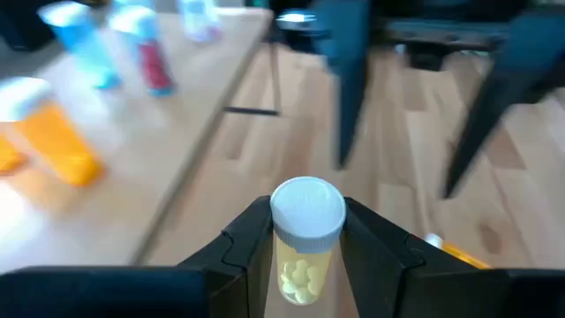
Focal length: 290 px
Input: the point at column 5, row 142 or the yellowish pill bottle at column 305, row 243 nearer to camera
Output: yellowish pill bottle at column 305, row 243
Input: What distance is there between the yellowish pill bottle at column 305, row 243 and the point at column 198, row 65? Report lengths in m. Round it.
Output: 0.23
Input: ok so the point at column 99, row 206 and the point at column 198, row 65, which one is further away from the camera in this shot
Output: point at column 198, row 65
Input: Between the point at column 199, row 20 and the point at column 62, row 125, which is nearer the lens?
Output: point at column 62, row 125
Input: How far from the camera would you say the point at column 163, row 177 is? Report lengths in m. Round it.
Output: 0.18
